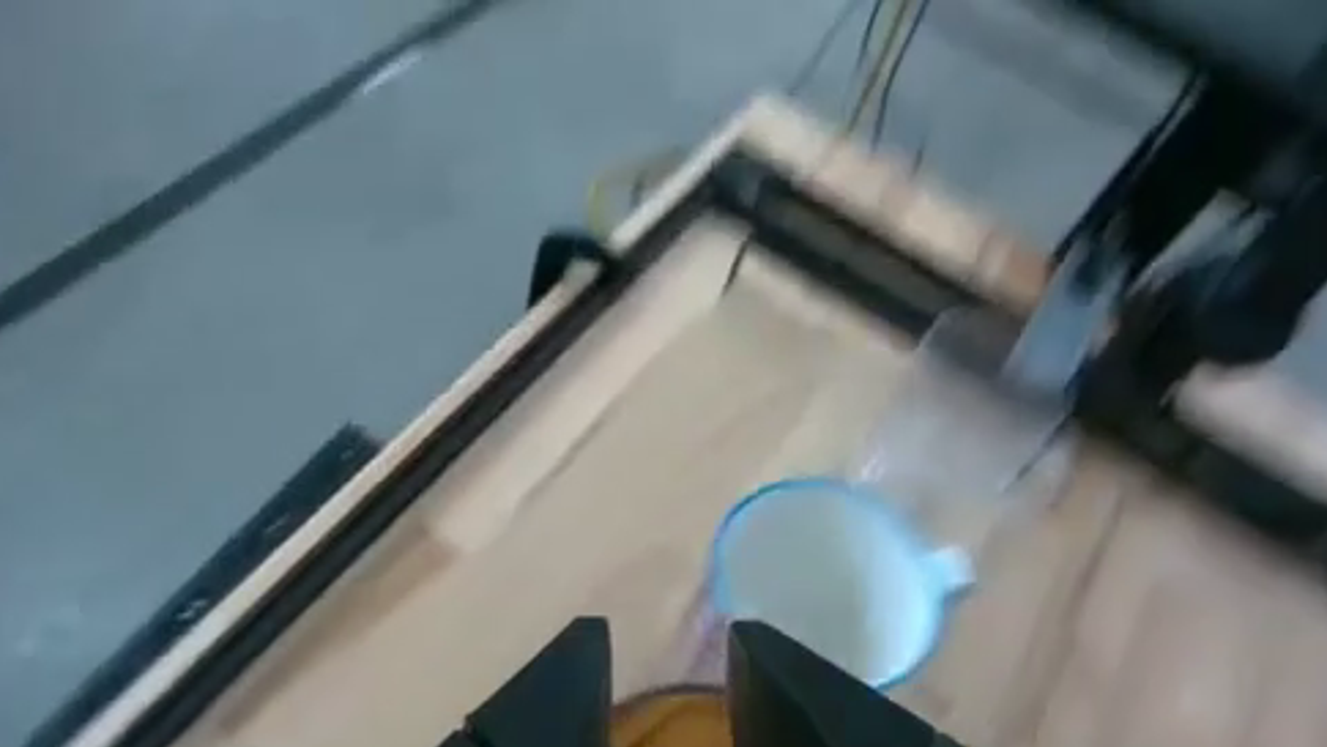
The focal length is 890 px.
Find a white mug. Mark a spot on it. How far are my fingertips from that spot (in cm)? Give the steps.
Where the fingertips would meet: pixel (672, 656), depth ≈ 11.0 cm
White mug: pixel (830, 570), depth ≈ 31.9 cm
Ahead = object depth - fingertip depth = 31.9 - 11.0 = 20.9 cm
Right of the fingertips ≈ 7.6 cm
Down from the fingertips ≈ 0.6 cm
Distance = √(ahead² + right² + down²) = √(20.9² + 7.6² + 0.6²) = 22.2 cm
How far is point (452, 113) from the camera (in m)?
2.054
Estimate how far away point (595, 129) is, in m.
2.098
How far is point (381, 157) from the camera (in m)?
1.950
